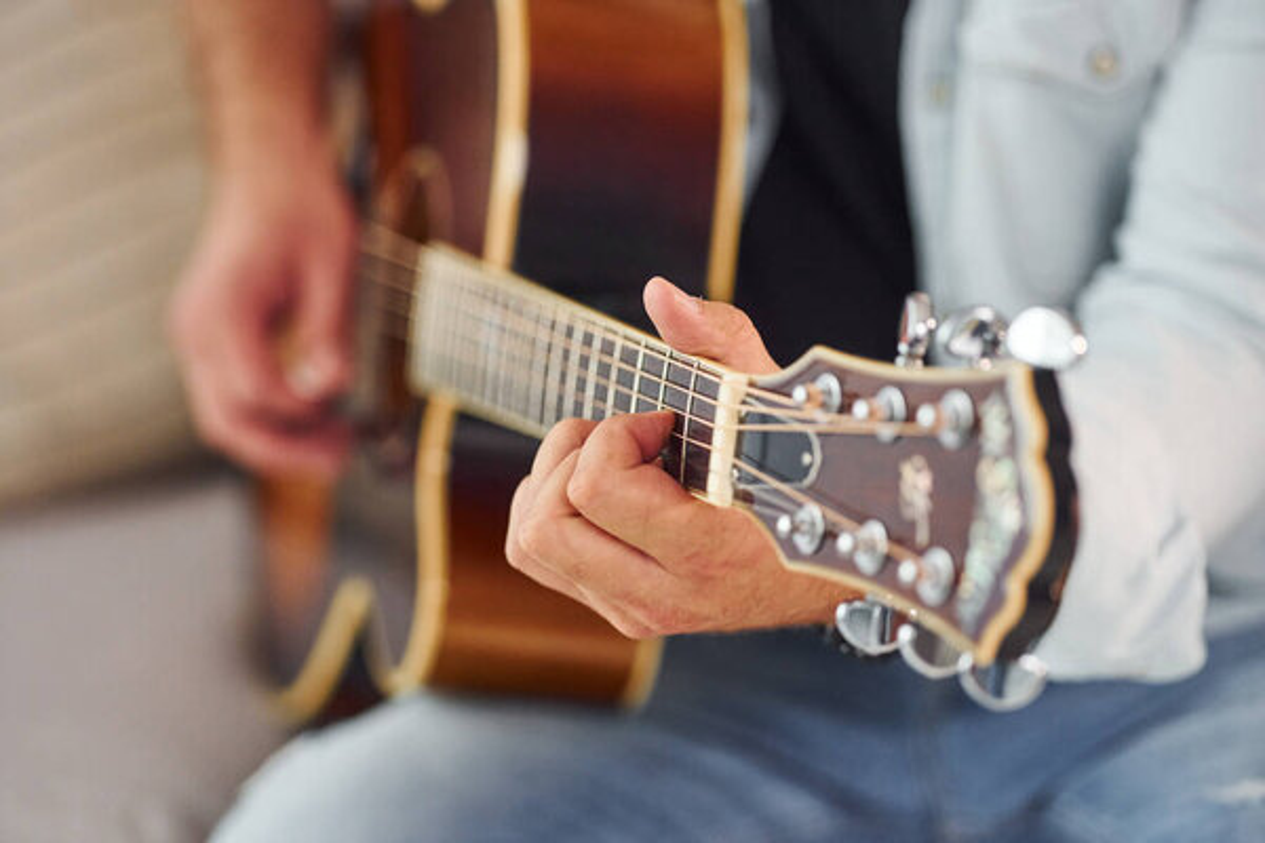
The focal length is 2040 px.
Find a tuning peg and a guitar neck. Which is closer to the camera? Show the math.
Tuning peg: at (1006, 683), depth ≈ 57.9 cm
Guitar neck: at (553, 361), depth ≈ 65.9 cm
Comparison: 57.9 < 65.9
Answer: tuning peg
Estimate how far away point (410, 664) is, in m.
0.937
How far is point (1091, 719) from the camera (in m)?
0.795
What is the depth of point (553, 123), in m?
0.863
